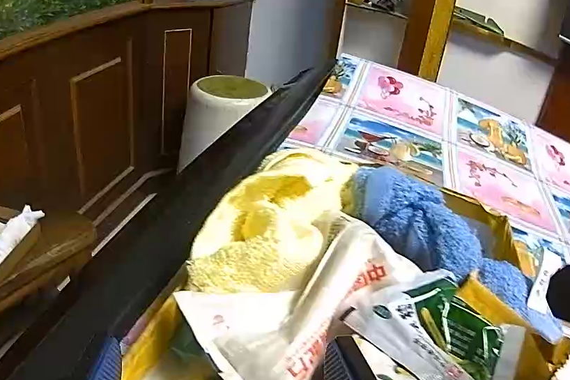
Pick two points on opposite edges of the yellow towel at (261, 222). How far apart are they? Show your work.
Actual size ≈ 5.8 cm
Edge pixels: (218, 205), (324, 248)
Apparent size = √((324 - 218)² + (248 - 205)²) = 114 px
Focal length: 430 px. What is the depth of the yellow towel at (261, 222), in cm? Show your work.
Distance = focal length × actual size / apparent size = 430 × 5.8 / 114 = 21.9 cm
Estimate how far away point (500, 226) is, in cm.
28.9
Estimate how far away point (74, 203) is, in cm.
123.9
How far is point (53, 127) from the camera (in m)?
1.025
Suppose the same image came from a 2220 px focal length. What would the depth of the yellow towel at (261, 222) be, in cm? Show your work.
Distance = focal length × actual size / apparent size = 2220 × 5.8 / 114 = 112.9 cm
